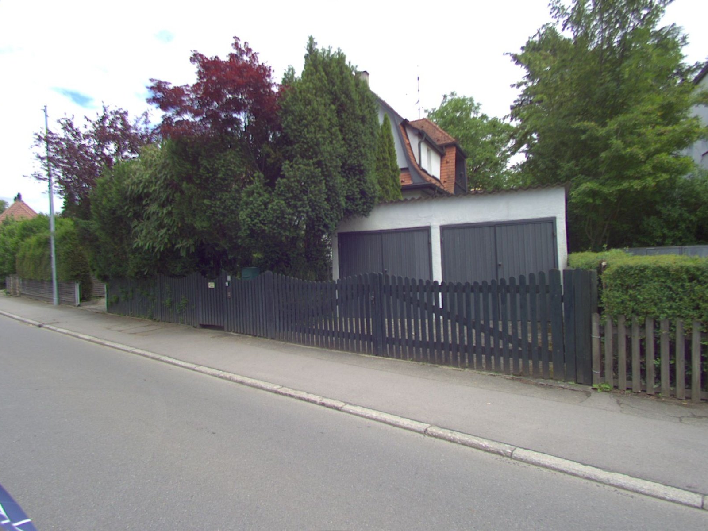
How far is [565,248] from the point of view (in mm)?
9164

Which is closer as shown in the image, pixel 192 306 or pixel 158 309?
pixel 192 306

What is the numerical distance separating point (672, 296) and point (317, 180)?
5.64 meters

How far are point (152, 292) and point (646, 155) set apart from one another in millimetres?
12568

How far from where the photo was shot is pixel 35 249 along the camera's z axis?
20527 millimetres

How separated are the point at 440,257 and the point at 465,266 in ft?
1.95

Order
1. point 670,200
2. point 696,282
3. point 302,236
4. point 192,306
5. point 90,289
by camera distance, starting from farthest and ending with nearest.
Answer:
point 90,289, point 670,200, point 192,306, point 302,236, point 696,282

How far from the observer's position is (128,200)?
11.1m

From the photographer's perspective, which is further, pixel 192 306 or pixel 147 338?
pixel 192 306

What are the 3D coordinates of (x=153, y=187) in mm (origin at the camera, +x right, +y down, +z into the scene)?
(-4591, -1736, 9935)

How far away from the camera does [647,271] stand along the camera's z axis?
4801mm

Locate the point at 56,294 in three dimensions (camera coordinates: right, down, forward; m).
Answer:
(-12.51, 1.16, 18.05)

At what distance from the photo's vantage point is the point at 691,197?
36.2ft

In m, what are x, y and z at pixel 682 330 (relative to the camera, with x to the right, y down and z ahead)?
(3.28, 0.63, 4.57)

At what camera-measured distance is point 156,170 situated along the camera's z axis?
391 inches

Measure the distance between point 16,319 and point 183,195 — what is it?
9.90 meters

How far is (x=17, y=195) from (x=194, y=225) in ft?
243

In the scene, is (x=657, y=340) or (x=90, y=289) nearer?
(x=657, y=340)

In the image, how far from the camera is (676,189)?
1157cm

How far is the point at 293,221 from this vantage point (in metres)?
8.31

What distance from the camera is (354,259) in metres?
11.0

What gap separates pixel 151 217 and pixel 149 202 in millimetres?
1457

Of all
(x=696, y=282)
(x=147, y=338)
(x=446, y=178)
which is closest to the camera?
(x=696, y=282)
